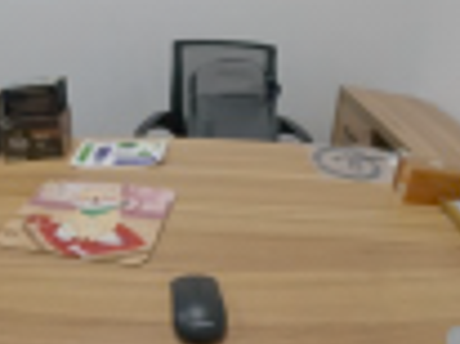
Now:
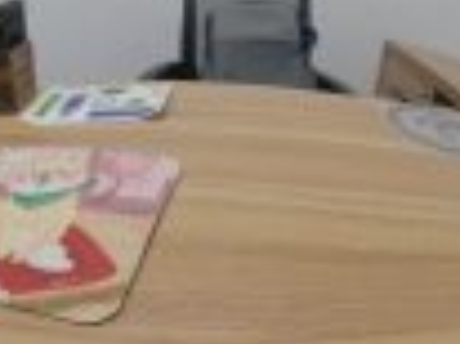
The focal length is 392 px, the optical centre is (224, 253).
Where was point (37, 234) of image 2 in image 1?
[100, 228]
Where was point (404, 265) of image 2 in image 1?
[293, 241]
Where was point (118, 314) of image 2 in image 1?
[147, 261]
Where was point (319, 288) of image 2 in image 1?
[244, 250]
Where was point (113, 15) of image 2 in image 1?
[113, 67]
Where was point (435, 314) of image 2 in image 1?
[307, 263]
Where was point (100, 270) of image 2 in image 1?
[137, 243]
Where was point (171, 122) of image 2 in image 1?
[168, 167]
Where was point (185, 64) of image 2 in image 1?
[174, 114]
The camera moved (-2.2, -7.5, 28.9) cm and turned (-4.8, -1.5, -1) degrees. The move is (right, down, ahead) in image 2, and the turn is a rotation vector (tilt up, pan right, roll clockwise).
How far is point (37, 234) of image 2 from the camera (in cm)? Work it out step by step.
Same point in image 1: (100, 228)
Lens distortion: too large to triangulate
Estimated depth ≈ 29.0 cm
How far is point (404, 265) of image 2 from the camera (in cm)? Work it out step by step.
Same point in image 1: (293, 241)
Lens distortion: too large to triangulate
Estimated depth ≈ 29.1 cm
